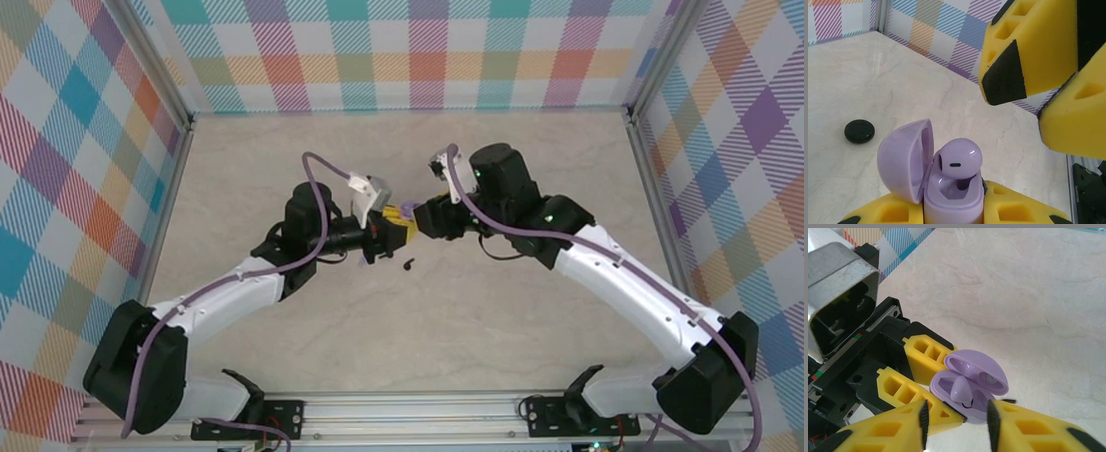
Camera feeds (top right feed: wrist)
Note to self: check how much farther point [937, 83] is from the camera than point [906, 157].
approx. 20.5in
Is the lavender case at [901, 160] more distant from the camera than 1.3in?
yes
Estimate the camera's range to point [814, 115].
approx. 14.0in
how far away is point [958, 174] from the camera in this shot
approx. 2.8in
